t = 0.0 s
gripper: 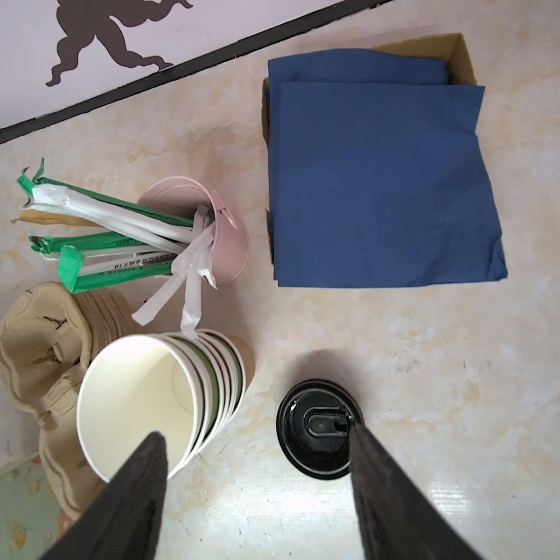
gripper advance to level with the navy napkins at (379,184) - 255 millimeters
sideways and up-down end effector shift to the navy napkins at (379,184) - 119 millimeters to the right / 19 millimeters up
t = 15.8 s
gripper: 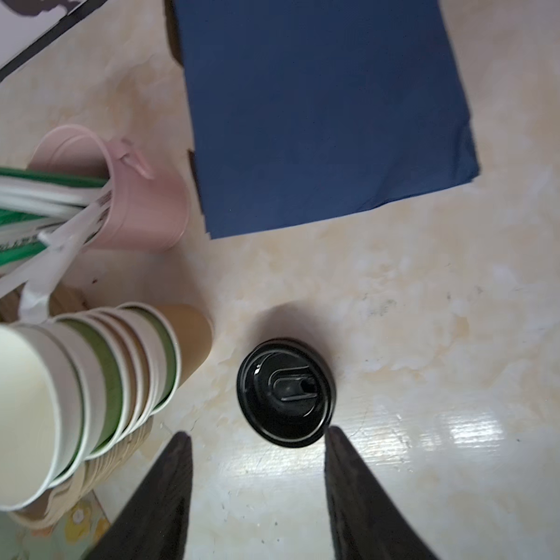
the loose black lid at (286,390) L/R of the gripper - right
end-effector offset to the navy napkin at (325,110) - 50 millimeters to the right / 82 millimeters up / 204 millimeters forward
